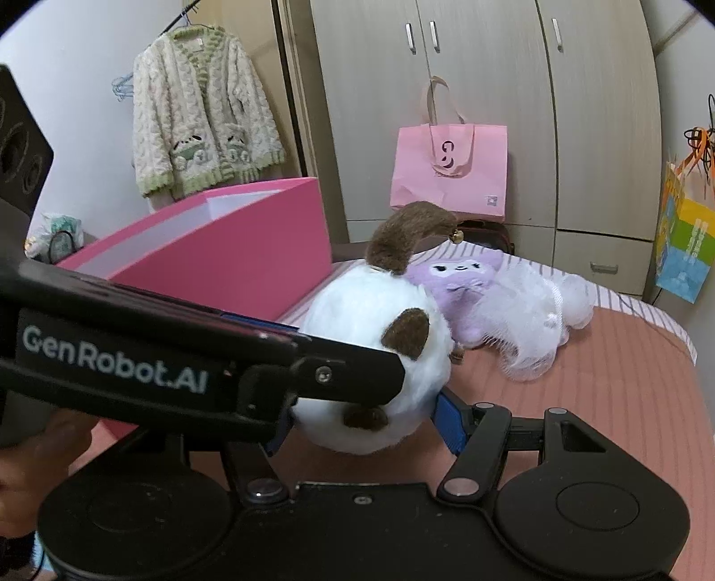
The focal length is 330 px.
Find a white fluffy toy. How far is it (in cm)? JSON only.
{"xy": [371, 307], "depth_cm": 12.2}
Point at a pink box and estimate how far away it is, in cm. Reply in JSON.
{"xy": [249, 249], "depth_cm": 25.7}
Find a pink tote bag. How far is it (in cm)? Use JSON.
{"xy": [447, 166], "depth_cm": 79.5}
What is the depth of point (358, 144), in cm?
97.2
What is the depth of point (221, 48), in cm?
84.0
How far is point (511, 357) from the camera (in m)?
0.201
